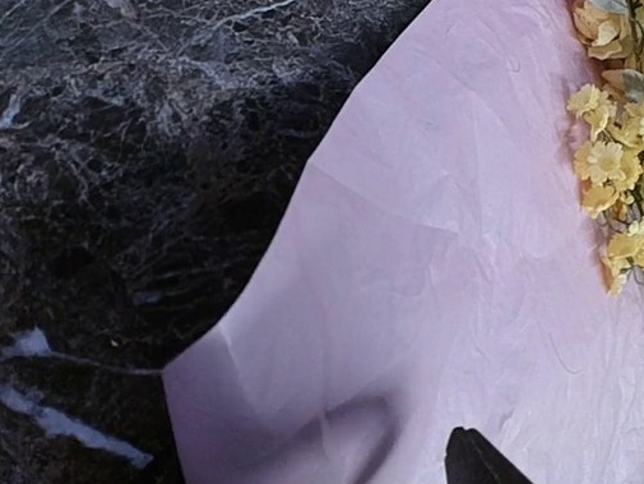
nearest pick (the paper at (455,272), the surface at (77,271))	surface at (77,271)
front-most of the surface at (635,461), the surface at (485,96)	surface at (485,96)
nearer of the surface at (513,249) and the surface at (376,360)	surface at (376,360)
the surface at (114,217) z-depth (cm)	9.6
